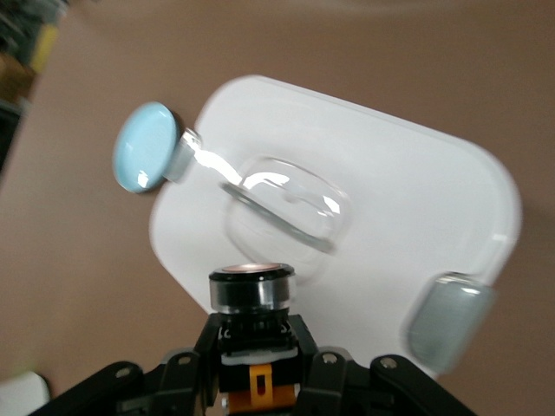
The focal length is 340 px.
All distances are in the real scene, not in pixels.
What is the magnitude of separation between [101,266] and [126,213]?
0.118 m

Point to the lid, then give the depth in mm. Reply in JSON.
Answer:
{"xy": [390, 199], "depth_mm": 252}

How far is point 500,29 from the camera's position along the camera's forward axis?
0.379 m

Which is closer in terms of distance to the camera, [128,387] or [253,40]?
[128,387]

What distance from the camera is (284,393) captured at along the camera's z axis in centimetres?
11.5

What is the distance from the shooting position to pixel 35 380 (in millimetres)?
678

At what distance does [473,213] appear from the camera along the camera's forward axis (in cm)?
21.9

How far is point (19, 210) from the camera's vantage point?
926mm

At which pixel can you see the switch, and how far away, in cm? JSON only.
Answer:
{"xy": [251, 290], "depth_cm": 11.9}

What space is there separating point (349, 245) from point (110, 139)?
68.1cm

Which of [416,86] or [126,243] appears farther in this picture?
[126,243]

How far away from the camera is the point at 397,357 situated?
116 mm

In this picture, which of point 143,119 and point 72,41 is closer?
point 143,119

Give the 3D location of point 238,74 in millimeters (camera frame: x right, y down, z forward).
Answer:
(-72, -234, 578)

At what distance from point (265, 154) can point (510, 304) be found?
0.914ft

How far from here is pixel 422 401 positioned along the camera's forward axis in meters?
0.092

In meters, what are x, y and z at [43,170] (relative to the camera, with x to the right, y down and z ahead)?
(-0.637, -0.106, 0.898)

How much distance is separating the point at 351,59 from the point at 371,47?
3.0 cm

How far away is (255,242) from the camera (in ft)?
1.015
